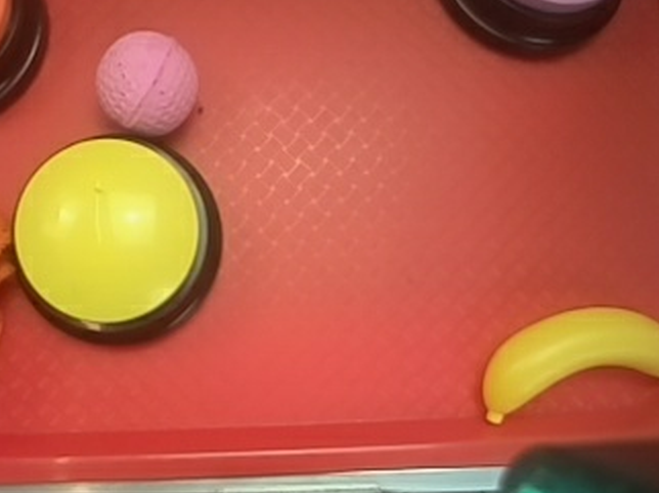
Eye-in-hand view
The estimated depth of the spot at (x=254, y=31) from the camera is 30.4 cm.
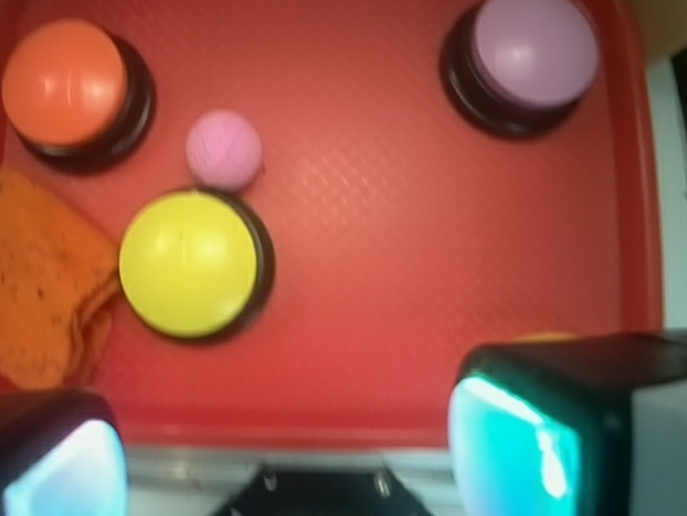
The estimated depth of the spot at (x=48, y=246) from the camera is 21.1 cm.
